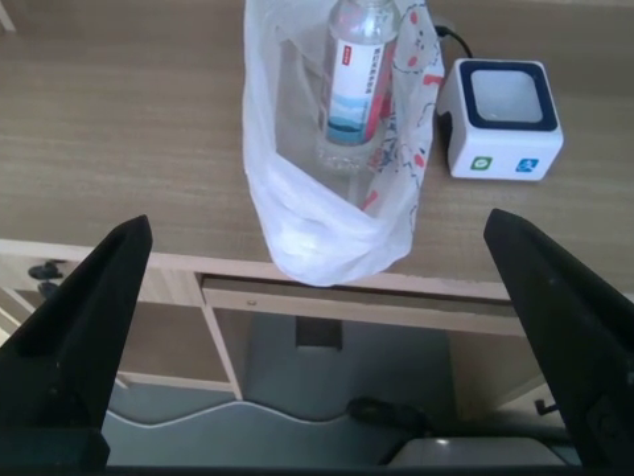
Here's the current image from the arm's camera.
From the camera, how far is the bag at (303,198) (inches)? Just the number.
11.6
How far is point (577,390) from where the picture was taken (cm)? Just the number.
9.4
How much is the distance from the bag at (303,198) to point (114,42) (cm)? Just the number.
41.4
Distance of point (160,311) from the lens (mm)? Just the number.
921
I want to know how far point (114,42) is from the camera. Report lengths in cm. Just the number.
53.9
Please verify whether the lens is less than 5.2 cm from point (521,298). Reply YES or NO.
NO
